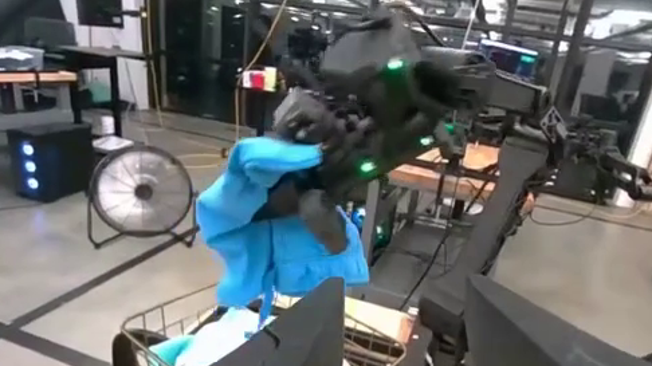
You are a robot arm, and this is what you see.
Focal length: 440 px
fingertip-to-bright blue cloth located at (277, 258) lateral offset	10.1cm left
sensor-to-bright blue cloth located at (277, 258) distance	41.9cm
